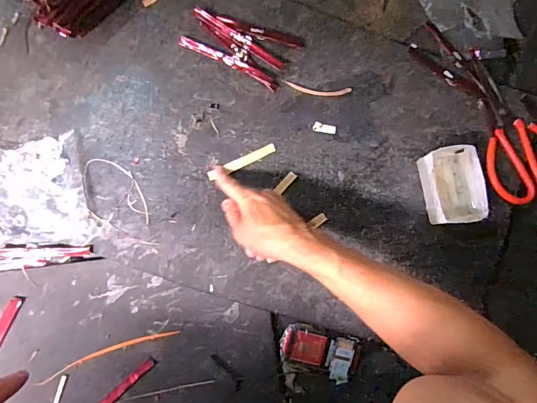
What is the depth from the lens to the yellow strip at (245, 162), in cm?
54.8
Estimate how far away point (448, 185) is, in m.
0.513
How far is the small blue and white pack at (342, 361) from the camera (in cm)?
55.9
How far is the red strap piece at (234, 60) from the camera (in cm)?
56.0
